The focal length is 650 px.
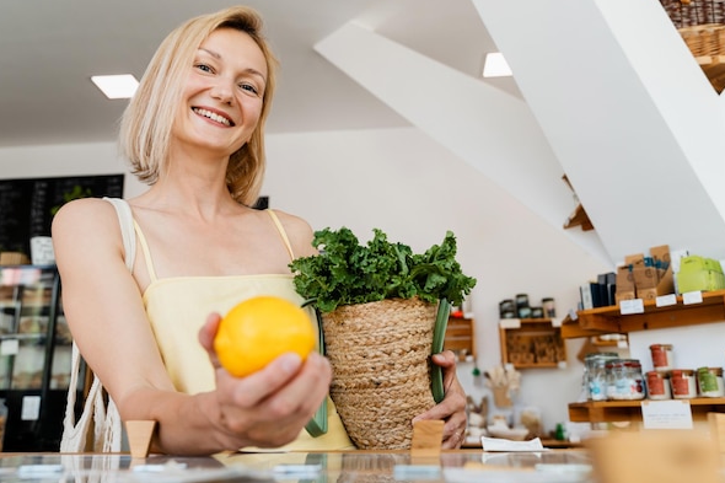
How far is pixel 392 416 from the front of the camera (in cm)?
97

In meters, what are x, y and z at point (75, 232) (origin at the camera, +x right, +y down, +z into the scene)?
(-0.45, -0.01, 1.02)

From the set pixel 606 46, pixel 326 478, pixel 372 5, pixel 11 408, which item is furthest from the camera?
pixel 11 408

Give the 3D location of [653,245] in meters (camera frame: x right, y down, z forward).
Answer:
(1.19, 0.02, 2.65)

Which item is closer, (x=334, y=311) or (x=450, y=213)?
(x=334, y=311)

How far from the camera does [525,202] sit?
317 centimetres

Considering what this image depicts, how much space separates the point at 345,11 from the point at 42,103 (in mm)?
2261

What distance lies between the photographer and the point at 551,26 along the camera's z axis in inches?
88.3

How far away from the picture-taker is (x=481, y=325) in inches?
179

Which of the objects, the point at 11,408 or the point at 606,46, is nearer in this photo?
the point at 606,46

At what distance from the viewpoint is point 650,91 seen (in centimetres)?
218

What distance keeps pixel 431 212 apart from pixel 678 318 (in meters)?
2.23

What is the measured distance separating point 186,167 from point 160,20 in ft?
8.35

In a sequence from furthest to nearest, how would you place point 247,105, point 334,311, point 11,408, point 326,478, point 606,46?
1. point 11,408
2. point 606,46
3. point 247,105
4. point 334,311
5. point 326,478

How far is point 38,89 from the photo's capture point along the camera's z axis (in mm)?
4146

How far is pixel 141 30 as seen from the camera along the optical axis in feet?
11.6

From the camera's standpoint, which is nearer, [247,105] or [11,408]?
[247,105]

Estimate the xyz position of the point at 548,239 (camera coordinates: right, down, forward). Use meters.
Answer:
(1.32, -0.02, 4.58)

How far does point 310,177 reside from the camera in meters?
4.84

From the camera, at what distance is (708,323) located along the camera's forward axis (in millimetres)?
2657

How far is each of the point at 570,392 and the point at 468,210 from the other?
4.70 ft

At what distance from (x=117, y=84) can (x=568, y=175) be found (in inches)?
114

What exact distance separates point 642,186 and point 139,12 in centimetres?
262
